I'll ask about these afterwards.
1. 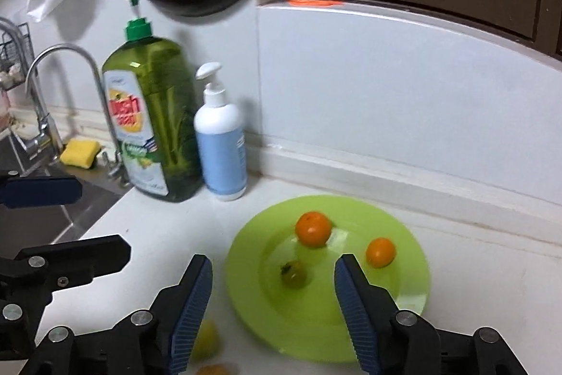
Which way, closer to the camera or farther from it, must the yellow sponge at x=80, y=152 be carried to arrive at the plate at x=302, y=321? Closer
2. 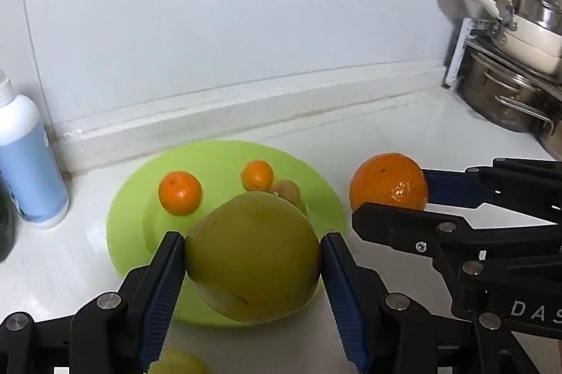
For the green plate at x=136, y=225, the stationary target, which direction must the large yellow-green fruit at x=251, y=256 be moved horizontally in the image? Left
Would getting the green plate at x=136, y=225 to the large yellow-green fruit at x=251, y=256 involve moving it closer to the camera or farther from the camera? Closer
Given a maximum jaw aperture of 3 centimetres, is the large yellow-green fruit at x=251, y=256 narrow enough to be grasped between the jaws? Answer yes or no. No
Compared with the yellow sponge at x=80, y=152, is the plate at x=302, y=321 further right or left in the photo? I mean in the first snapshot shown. Right
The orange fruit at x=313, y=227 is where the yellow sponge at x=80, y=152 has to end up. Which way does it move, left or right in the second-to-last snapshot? Right
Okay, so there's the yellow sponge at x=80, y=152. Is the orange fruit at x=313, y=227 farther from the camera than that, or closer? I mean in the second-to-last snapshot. Closer
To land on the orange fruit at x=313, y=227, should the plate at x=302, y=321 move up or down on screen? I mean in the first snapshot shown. Up
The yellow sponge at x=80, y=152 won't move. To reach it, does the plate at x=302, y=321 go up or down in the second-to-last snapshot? Up
